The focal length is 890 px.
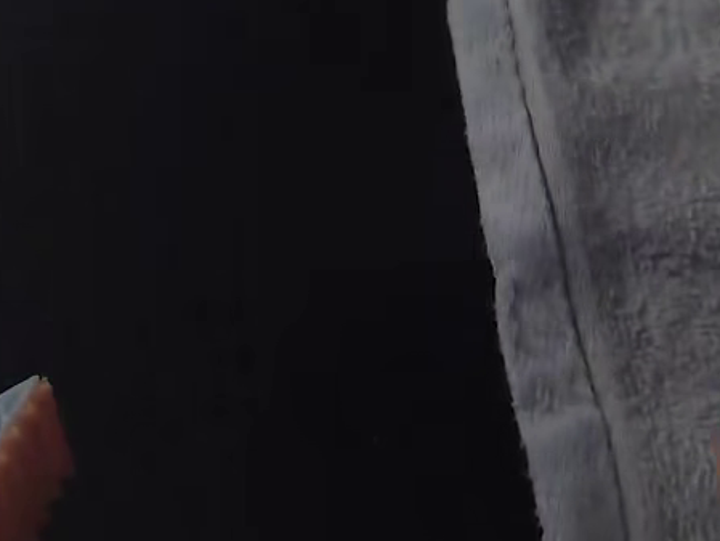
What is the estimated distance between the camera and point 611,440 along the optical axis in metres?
0.142

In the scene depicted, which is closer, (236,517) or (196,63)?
(236,517)

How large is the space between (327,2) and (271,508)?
0.103 meters

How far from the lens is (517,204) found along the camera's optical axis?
159 millimetres

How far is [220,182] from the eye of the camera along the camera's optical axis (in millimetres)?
167

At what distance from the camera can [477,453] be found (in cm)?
14.6

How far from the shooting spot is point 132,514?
0.480 feet

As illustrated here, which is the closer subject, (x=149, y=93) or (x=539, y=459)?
(x=539, y=459)

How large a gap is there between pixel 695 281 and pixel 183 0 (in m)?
0.121

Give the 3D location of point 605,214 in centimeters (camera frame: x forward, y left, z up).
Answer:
(15.6, -4.5, 1.0)

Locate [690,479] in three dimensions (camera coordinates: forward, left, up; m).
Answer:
(0.139, -0.056, -0.036)

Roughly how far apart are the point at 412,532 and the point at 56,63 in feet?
0.403

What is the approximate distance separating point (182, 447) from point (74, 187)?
57mm

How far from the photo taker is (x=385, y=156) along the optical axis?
0.545ft

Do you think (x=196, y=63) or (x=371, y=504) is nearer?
(x=371, y=504)

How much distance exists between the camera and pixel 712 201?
156 mm

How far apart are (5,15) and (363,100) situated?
9.2cm

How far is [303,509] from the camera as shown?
145mm

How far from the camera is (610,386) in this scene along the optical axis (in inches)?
5.74

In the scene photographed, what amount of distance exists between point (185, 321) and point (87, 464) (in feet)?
0.106

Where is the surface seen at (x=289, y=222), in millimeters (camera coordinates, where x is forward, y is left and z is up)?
(163, 13, 9)
